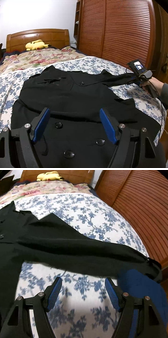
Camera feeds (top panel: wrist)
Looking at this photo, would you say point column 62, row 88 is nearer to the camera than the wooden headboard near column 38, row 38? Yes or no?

Yes.

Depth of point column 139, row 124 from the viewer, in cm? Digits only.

23.2

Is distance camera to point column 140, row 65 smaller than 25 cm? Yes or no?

No.

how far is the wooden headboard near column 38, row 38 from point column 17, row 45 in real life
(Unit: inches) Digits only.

18.8

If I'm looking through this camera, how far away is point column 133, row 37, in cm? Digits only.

67.4

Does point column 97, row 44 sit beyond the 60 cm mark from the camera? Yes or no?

Yes.

